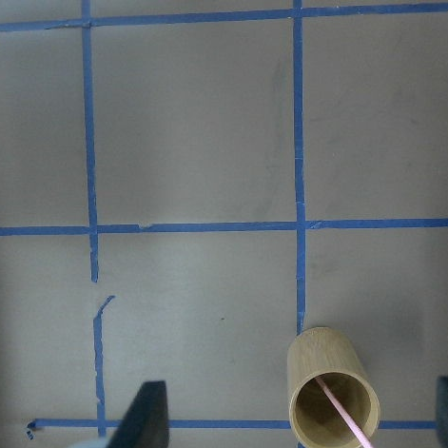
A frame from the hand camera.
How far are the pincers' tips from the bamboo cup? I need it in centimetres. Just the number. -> 28.6
